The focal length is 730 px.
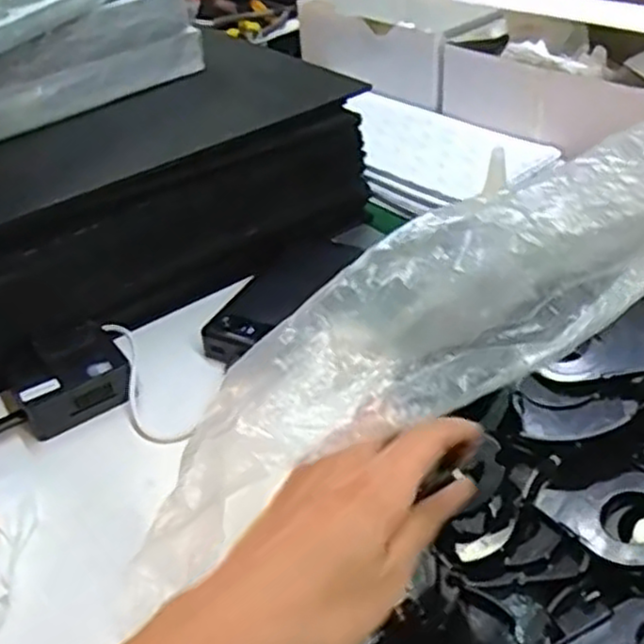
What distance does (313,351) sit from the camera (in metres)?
0.34

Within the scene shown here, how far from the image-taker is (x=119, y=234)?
55.1 cm

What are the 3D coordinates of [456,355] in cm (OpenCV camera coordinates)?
(6.3, 1.5, 35.2)

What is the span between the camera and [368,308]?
0.35 metres

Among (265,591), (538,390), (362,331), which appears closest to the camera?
(265,591)

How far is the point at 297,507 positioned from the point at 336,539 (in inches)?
0.96

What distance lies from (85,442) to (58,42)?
0.33m

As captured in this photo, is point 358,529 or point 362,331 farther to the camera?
point 362,331

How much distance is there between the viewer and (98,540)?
0.47 meters

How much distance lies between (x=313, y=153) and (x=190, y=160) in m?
0.12

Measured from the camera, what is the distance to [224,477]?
333 mm

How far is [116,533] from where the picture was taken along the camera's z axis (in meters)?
0.47

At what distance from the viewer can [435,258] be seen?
0.35 meters

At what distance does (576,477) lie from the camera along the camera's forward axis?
427mm

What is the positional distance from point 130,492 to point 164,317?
17.4 centimetres

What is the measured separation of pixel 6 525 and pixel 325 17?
29.79 inches

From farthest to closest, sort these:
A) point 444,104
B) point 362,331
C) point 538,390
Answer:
point 444,104 > point 538,390 > point 362,331

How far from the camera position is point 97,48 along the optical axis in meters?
0.61

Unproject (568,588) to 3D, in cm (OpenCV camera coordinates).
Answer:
(12.3, 13.4, 38.2)

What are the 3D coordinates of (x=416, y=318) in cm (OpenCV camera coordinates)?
(4.4, -0.2, 35.0)

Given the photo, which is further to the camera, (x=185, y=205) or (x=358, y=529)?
(x=185, y=205)

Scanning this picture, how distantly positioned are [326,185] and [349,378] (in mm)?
335

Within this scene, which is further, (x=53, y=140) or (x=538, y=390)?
(x=53, y=140)
